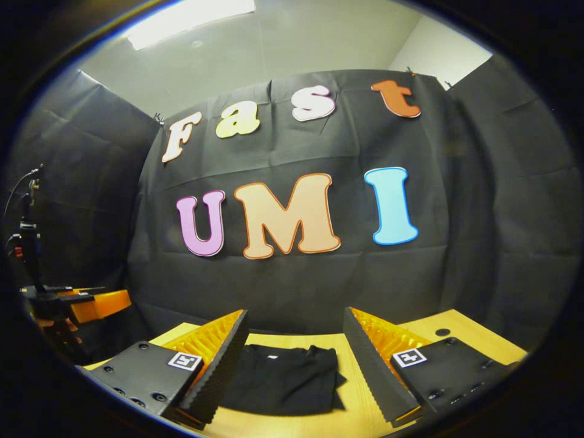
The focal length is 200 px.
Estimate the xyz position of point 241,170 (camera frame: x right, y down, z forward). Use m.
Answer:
(-0.201, -0.227, 0.767)

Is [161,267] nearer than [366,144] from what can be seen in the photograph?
No

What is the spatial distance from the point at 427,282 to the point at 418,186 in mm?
375

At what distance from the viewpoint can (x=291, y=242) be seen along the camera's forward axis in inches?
26.82

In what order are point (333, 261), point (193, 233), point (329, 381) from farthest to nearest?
1. point (193, 233)
2. point (333, 261)
3. point (329, 381)

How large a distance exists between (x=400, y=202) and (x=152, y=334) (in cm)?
145.1

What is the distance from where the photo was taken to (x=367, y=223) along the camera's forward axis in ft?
2.060

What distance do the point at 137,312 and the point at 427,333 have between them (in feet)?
4.569

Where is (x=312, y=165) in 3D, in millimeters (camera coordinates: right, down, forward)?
(73, -219, 697)

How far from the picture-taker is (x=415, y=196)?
0.589m

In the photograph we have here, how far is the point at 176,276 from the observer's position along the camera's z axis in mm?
775

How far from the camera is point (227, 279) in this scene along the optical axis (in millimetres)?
719

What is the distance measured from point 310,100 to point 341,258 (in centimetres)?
75.3

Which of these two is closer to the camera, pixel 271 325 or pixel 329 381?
pixel 329 381

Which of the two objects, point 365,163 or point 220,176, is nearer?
point 365,163

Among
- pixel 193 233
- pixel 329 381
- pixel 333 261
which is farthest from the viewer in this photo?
pixel 193 233

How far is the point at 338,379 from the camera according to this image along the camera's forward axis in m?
0.308

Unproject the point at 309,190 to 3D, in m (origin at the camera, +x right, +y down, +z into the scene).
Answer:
(0.060, -0.115, 0.685)

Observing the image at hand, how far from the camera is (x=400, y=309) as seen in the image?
0.544m

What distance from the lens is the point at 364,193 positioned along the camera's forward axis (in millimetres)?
642

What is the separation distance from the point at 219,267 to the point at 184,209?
340 millimetres

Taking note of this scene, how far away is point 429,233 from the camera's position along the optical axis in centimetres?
55.9

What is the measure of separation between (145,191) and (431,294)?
4.760 ft
